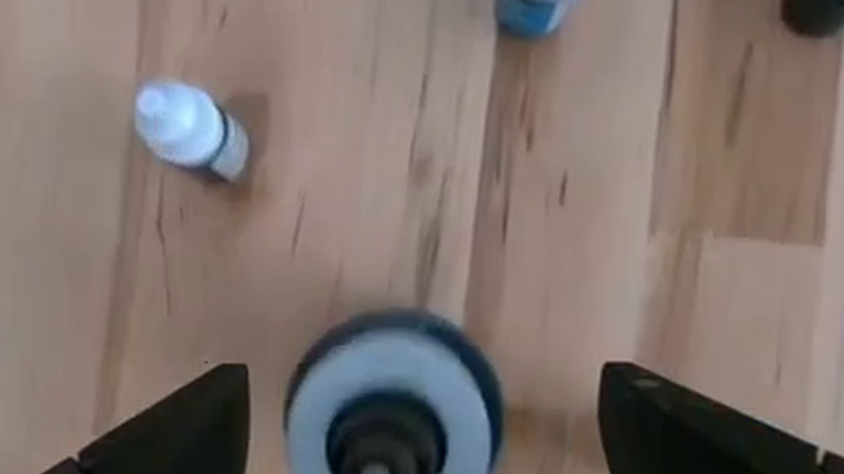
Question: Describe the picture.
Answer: A gripper's two black jaws are above a wooden surface with a small white bottle, a round dark object with a pale grey ring, and partly visible blue and black objects at the top edge.

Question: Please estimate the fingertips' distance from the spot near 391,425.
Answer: 1.8 cm

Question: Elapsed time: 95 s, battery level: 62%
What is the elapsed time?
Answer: 95 s

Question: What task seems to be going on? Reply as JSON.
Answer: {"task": "possibly reaching for or handling the round object between the gripper jaws"}

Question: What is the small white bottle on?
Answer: The small white bottle is on a wooden surface.

